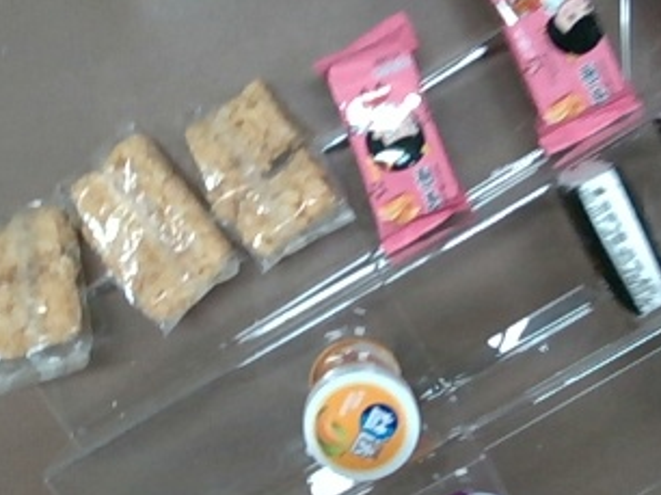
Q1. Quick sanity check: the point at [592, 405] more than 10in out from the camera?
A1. yes

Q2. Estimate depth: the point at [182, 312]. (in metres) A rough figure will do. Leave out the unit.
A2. 0.50

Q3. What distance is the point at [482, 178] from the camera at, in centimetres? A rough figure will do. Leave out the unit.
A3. 54

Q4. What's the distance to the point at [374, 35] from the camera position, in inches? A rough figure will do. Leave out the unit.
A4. 19

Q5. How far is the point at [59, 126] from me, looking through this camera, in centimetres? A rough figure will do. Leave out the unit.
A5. 55

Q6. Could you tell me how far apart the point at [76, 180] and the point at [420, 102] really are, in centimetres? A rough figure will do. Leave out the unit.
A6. 23

